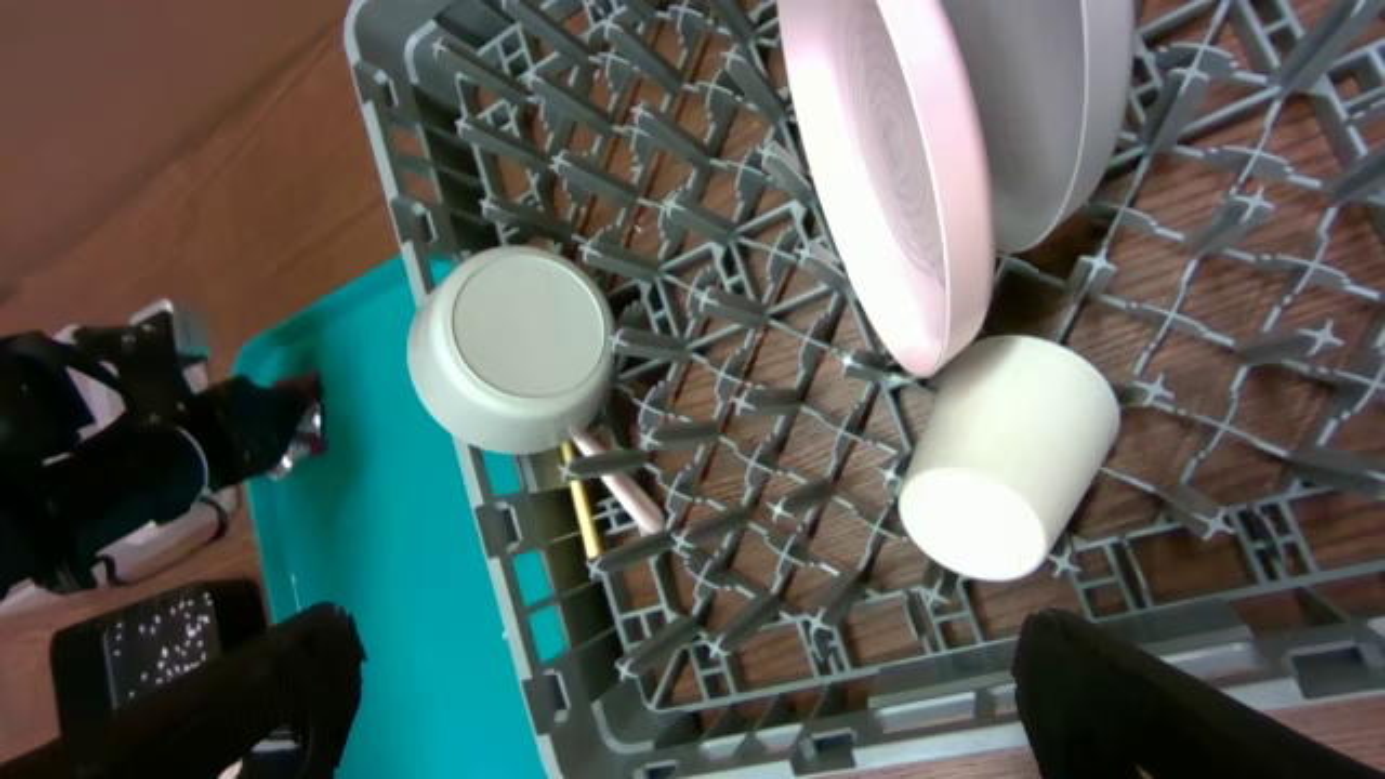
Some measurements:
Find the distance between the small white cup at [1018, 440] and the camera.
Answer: 265 mm.
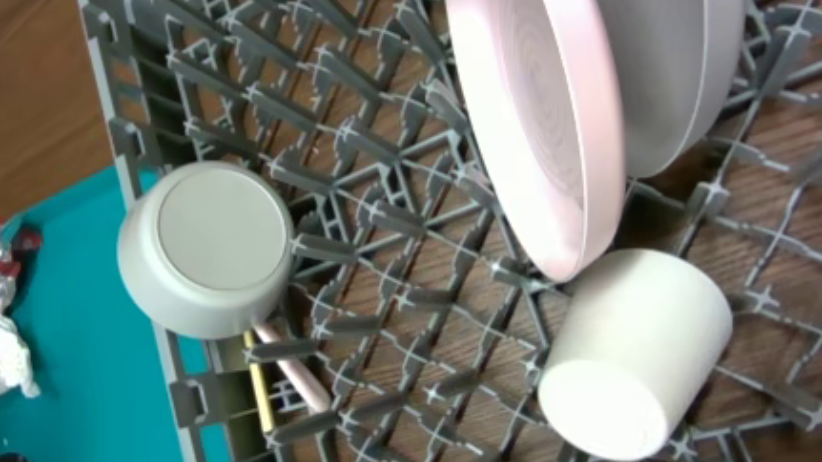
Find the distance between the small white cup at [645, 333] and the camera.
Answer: 272 mm.
